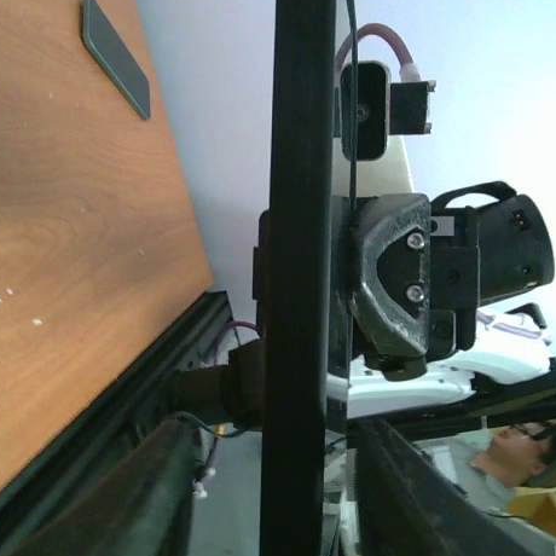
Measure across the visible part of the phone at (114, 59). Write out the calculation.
Physical size ≈ 14.8 cm
Edges: (82, 10), (150, 114)
Apparent size = sqrt((150 - 82)^2 + (114 - 10)^2) = 124 px
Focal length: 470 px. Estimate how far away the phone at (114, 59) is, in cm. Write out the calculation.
Distance = focal length * physical size / apparent size = 470 * 14.8 / 124 = 56.1 cm
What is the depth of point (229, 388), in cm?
48.6
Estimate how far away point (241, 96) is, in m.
0.737
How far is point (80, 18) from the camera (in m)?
0.504
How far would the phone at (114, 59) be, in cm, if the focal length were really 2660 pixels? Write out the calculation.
Distance = focal length * physical size / apparent size = 2660 * 14.8 / 124 = 317.5 cm
